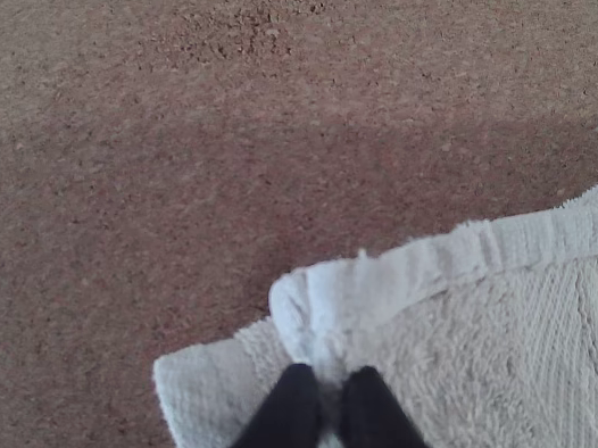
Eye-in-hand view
If I'm looking through this camera, how far away is the spot at pixel (181, 274)? In inches, please. Just the number.
=> 5.5
If I'm looking through this camera, how far away is the spot at pixel (163, 267)? In inches, please. Just the number.
=> 5.5
If I'm looking through this camera, how far away is the spot at pixel (142, 329)? In inches, please. Just the number.
=> 5.4
If I'm looking through this camera, how far away is the spot at pixel (505, 5)? In inches, please. Just the number.
=> 6.2
If I'm looking through this camera, how far away is the spot at pixel (97, 317)? In inches, please. Just the number.
=> 5.4
If I'm looking through this camera, how far away is the spot at pixel (388, 234)? In inches, please. Just the number.
=> 5.7
